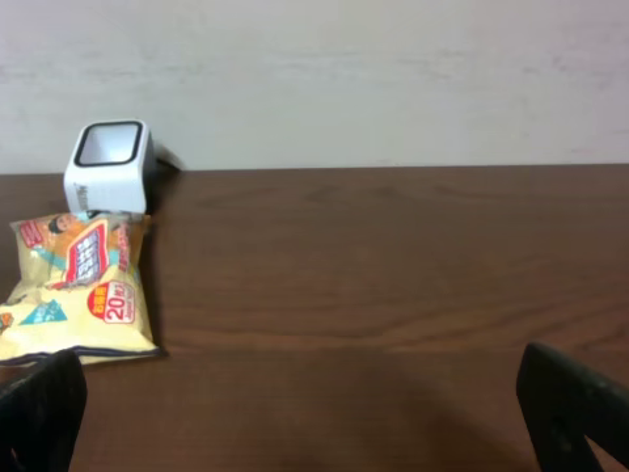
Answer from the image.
Please report the left/right offset of the snack bag at x=72, y=308 from the gripper.
Options: right by 158 millimetres | left by 158 millimetres
left by 158 millimetres
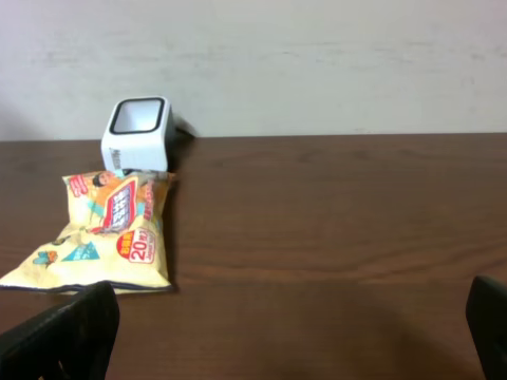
Please report the left/right offset of the packet at x=106, y=248 from the gripper.
Options: left by 160 millimetres | right by 160 millimetres
left by 160 millimetres
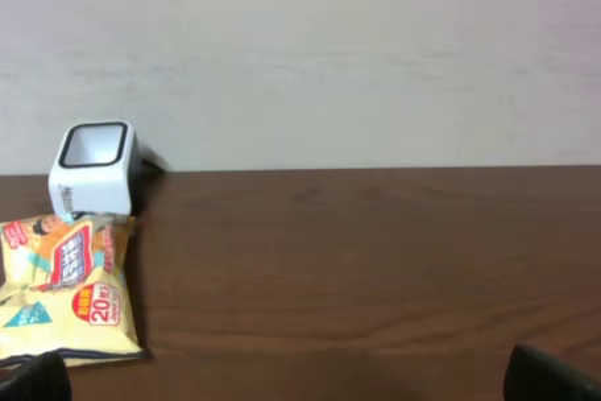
Please report the left/right offset of the snack bag at x=57, y=310 from the gripper.
Options: right by 158 millimetres | left by 158 millimetres
left by 158 millimetres
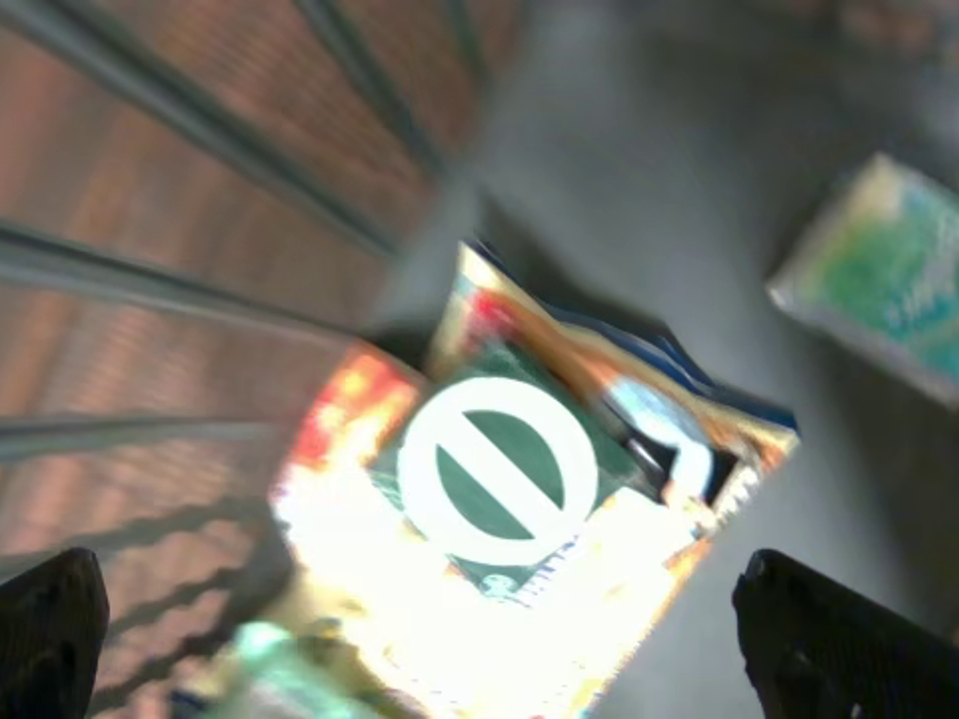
Please report the left/right offset of the teal packet at x=914, y=276 from the gripper.
Options: right by 159 millimetres | left by 159 millimetres
right by 159 millimetres
